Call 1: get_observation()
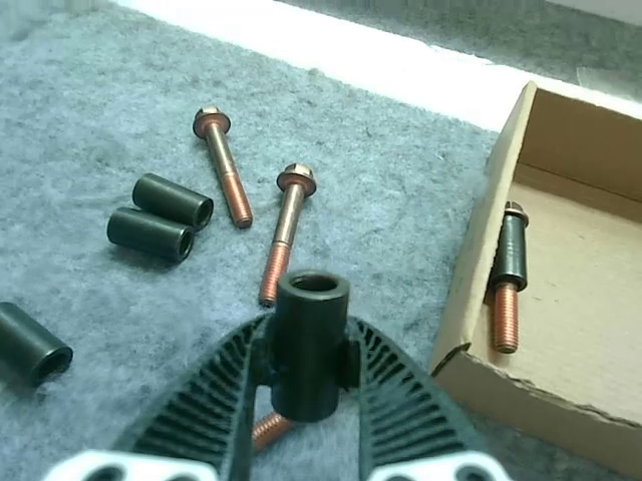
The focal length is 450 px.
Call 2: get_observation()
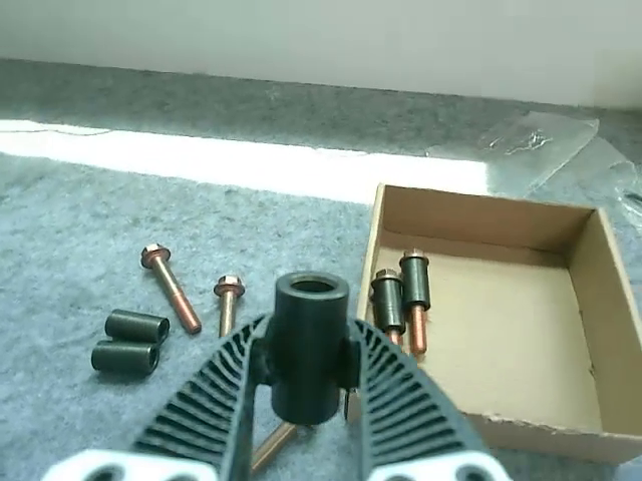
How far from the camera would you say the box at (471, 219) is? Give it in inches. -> That's 12.9 inches.
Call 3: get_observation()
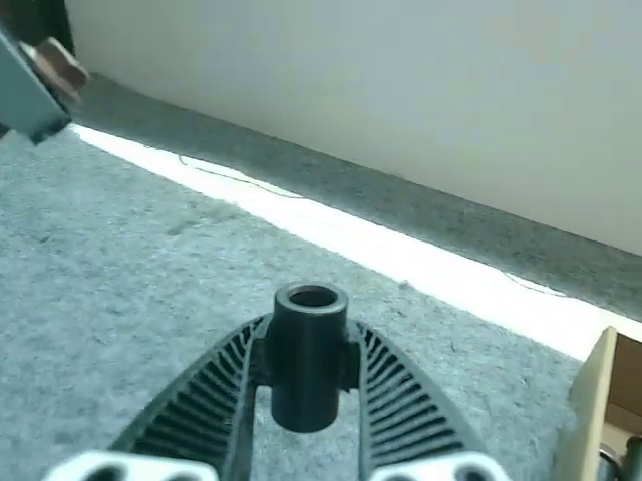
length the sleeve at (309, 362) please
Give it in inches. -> 1.5 inches end to end.
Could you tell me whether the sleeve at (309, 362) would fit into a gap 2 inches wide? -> Yes.
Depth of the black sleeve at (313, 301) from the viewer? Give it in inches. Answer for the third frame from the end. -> About 4.4 inches from the camera.
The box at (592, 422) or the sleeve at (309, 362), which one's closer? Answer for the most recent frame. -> That's the sleeve.
